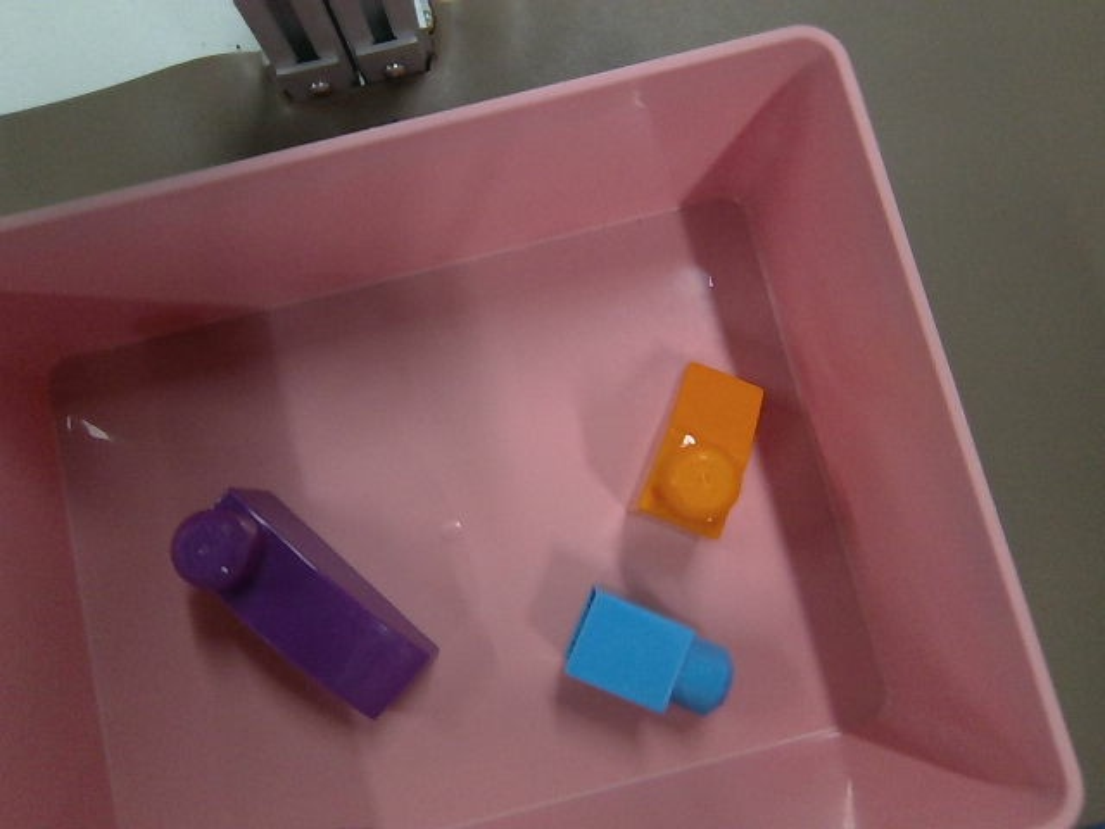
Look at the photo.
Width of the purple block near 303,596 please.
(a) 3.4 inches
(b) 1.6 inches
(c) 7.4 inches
(b) 1.6 inches

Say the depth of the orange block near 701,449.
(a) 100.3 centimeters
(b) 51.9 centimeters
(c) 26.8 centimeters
(c) 26.8 centimeters

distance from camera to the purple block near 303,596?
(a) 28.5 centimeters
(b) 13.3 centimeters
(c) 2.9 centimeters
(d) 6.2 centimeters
(a) 28.5 centimeters

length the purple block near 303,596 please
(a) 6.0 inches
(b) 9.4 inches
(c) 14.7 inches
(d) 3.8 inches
(d) 3.8 inches

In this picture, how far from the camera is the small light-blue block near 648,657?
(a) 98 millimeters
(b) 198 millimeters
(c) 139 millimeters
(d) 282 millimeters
(d) 282 millimeters

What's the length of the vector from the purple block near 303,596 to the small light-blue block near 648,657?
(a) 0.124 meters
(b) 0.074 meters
(a) 0.124 meters

